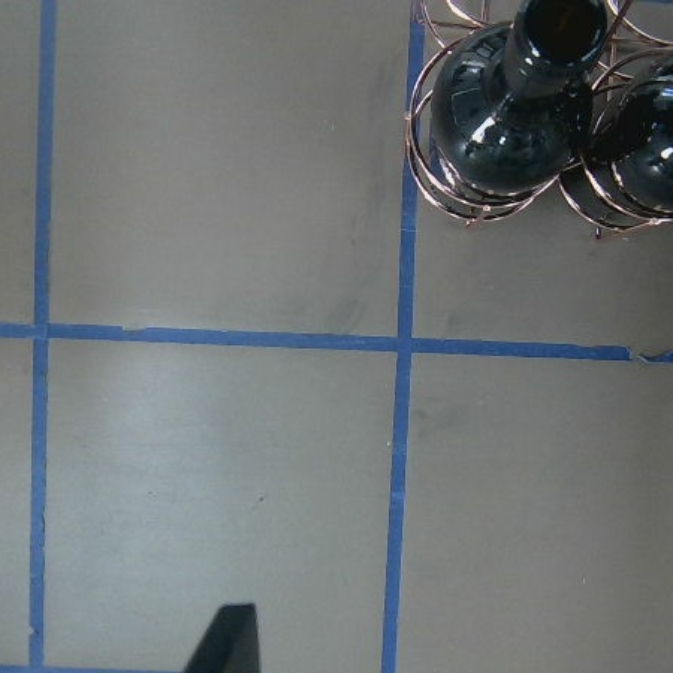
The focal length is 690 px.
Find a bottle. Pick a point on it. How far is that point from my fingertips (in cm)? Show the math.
Where the fingertips would meet: pixel (465, 614), depth ≈ 16.0 cm
Bottle: pixel (510, 90), depth ≈ 25.9 cm
Forward = object depth - fingertip depth = 25.9 - 16.0 = 9.9 cm
Right of the fingertips ≈ 2.4 cm
Down from the fingertips ≈ -15.9 cm
Straight-line distance = √(forward² + right² + down²) = √(9.9² + 2.4² + (-15.9)²) = 18.9 cm
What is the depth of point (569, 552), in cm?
47.8
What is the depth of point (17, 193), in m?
0.458
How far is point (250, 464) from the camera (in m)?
0.472
